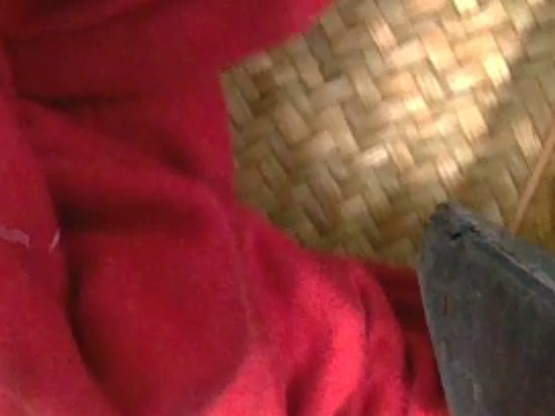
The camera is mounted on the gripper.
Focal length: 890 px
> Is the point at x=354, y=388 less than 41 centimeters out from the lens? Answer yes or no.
Yes.
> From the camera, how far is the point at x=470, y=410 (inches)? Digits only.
5.2
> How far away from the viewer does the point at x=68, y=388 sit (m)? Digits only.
0.121
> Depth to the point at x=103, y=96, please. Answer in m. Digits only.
0.148
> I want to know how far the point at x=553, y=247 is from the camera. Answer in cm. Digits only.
21.8
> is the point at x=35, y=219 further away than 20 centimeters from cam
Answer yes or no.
No.
